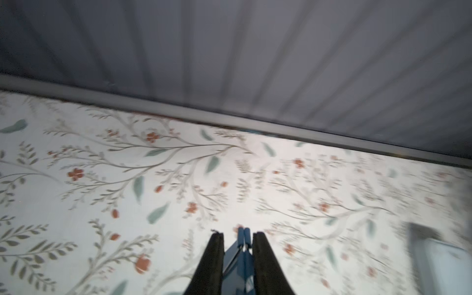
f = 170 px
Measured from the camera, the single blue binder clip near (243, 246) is 81 mm away.
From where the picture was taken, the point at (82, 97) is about 254 mm away.
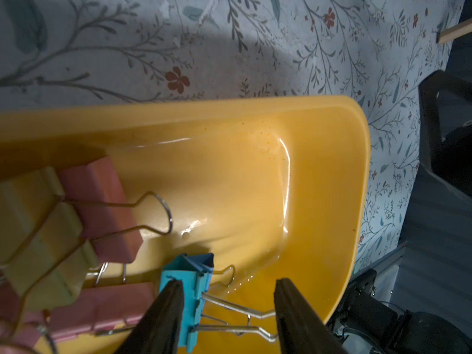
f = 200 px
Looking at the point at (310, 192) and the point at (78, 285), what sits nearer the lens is the point at (78, 285).
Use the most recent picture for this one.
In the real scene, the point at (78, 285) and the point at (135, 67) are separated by 103 mm, point to point.
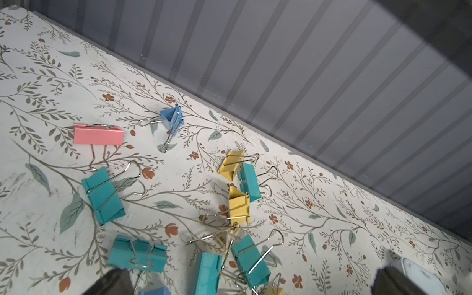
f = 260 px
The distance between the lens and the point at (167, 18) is 423 mm.
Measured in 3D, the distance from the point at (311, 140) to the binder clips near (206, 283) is 367 mm.
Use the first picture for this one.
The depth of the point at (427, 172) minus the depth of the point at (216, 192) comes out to 141 mm.
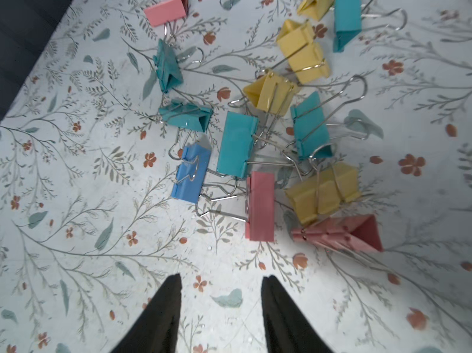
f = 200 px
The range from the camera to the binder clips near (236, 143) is 175 mm.
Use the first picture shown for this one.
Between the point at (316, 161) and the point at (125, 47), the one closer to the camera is the point at (125, 47).
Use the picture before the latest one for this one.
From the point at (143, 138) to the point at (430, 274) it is 501 mm.
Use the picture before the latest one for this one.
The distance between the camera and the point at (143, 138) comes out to 357 mm.
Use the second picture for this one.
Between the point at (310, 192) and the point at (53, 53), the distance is 190 mm.
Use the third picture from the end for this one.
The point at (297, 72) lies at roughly 178 mm from the camera.
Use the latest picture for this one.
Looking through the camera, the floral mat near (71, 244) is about 217 mm away.
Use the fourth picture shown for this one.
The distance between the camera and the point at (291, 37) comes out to 160 mm.
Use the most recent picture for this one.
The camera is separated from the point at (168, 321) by 75 mm.
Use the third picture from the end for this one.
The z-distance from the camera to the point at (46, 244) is 72 mm.
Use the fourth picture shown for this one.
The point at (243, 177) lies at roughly 179 mm from the camera.
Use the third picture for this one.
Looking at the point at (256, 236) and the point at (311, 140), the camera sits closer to the point at (256, 236).
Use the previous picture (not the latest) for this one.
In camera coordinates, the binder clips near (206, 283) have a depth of 263 mm.
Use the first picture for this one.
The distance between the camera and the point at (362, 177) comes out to 319 mm.
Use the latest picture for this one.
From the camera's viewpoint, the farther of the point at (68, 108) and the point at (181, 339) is the point at (68, 108).
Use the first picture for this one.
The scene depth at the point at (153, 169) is 226 mm.
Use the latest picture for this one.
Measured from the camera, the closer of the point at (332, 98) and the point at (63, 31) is the point at (332, 98).
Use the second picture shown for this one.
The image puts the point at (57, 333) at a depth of 91 mm.
